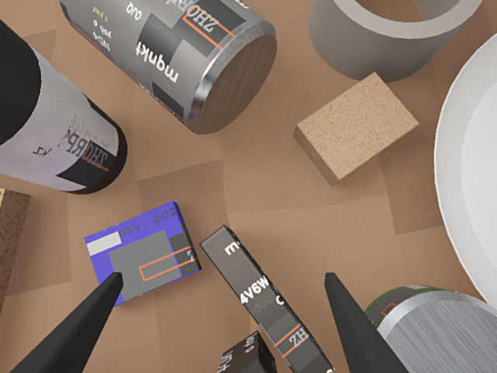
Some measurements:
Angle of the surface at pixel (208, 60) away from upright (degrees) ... 70
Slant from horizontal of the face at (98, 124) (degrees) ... 90
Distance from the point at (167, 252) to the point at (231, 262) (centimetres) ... 5.8
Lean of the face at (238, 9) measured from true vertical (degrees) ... 57
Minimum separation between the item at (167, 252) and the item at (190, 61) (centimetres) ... 4.4
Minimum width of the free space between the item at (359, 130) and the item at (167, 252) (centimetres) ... 8.9
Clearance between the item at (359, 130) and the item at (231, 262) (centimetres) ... 6.9
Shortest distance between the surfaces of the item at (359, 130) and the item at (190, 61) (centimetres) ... 3.6
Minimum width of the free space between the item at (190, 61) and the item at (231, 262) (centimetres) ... 5.7
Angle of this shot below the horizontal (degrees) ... 79
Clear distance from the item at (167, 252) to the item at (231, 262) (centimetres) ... 1.2
